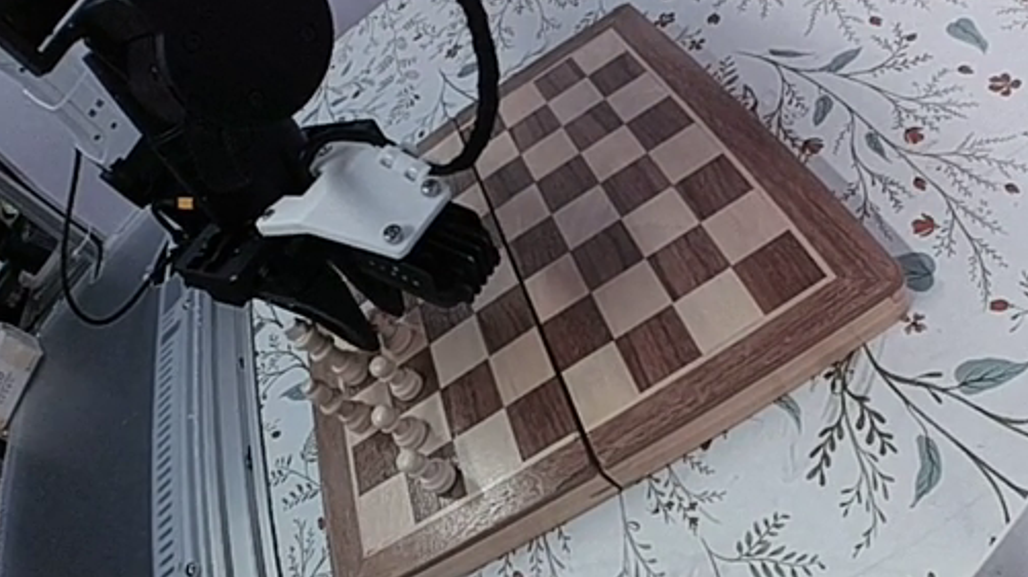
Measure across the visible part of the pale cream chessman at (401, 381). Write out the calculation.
Real size ≈ 2.7 cm
Opposite edges: (377, 357), (415, 395)
Size in pixels = sqrt((415 - 377)^2 + (395 - 357)^2) = 54 px
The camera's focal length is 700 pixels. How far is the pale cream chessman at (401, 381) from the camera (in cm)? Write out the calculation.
Distance from the camera = focal length * real size / size in pixels = 700 * 2.7 / 54 = 35.0 cm
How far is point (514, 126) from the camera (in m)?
0.420
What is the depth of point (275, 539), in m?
0.386
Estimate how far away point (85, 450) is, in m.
0.587
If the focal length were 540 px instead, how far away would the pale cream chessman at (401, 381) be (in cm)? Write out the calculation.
Distance from the camera = focal length * real size / size in pixels = 540 * 2.7 / 54 = 27.0 cm
